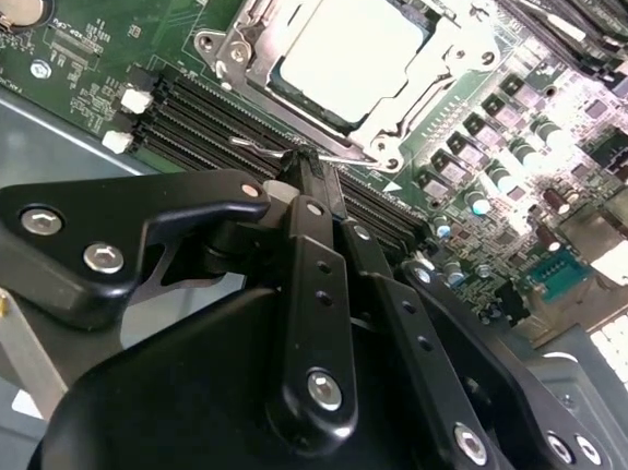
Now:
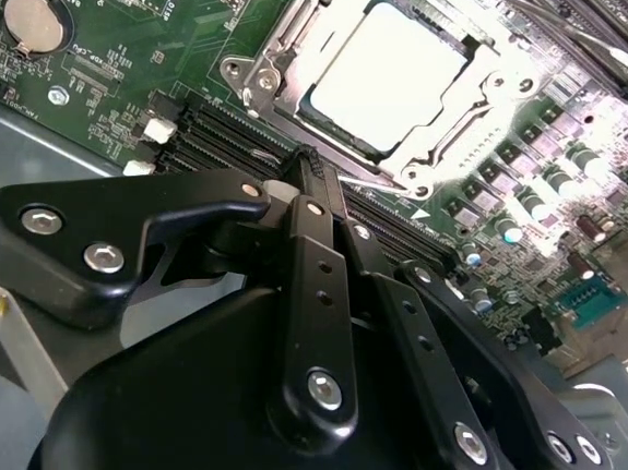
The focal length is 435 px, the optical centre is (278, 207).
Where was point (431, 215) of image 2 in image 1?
[403, 188]
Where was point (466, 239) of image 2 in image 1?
[437, 212]
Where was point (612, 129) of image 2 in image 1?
[573, 102]
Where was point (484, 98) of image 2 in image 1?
[447, 71]
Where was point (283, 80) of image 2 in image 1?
[253, 52]
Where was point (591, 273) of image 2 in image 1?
[557, 244]
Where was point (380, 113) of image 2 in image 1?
[347, 85]
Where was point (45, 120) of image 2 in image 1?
[28, 93]
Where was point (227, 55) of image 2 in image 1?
[200, 28]
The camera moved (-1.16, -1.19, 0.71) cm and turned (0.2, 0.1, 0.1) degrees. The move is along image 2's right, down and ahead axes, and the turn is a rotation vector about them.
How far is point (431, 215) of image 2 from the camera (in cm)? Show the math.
Same point in image 1: (403, 188)
Lens distortion: small
Without the rotation = (403, 188) rotated by (-0.2, -0.1, -0.1) degrees = (402, 189)
Parallax in x = 402 - 431 = -29 px
Pixels from centre = 402 - 278 = 124 px
Depth = (focal length * move right - pixels from centre * move ahead) / parallax = (435 * (-1.16) - 124 * 0.71) / (-29) = (-504.6 - 88.04) / (-29) = -592.64 / (-29) = 20.4 cm
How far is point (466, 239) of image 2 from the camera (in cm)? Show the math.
Same point in image 1: (437, 212)
Lens distortion: small
Without the rotation = (437, 212) rotated by (-0.2, -0.1, -0.1) degrees = (436, 213)
Parallax in x = 436 - 466 = -30 px
Pixels from centre = 436 - 278 = 158 px
Depth = (focal length * move right - pixels from centre * move ahead) / parallax = (435 * (-1.16) - 158 * 0.71) / (-30) = (-504.6 - 112.18) / (-30) = -616.78 / (-30) = 20.6 cm
